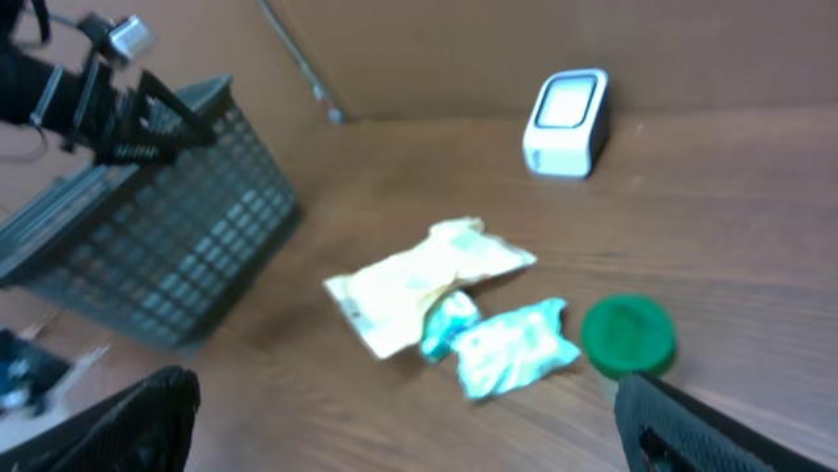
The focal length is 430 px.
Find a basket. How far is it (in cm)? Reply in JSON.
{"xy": [138, 244], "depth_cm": 59.1}
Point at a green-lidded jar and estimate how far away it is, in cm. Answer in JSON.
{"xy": [630, 338], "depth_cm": 31.2}
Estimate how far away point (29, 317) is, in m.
0.96
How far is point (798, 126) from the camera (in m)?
0.47
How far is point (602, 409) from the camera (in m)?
0.37
